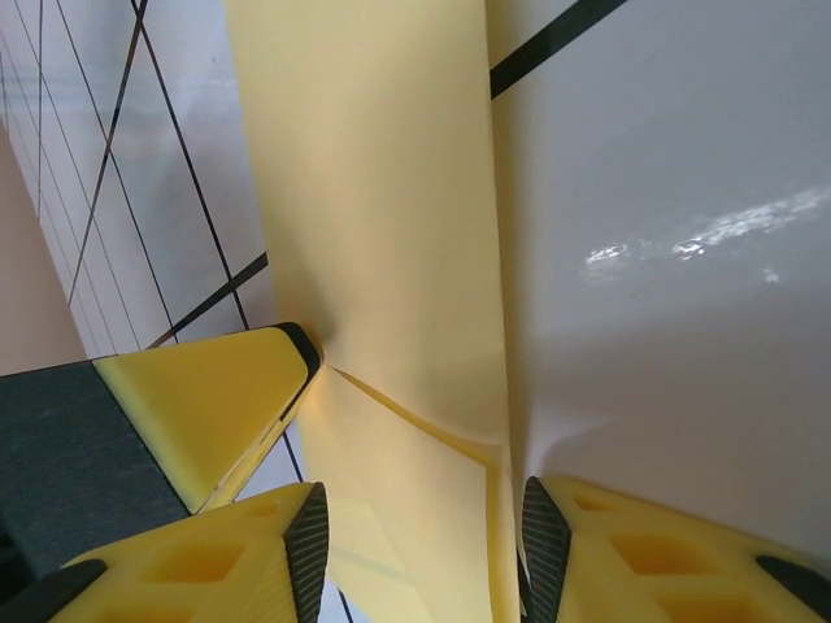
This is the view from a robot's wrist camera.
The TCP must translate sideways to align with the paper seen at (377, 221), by 1.0cm to the left.
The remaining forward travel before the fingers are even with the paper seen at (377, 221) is 3.8cm.
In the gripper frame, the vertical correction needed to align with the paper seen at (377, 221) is 4.2cm up.
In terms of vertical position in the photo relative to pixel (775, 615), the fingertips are further up.
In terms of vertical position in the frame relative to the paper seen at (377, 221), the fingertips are further down.
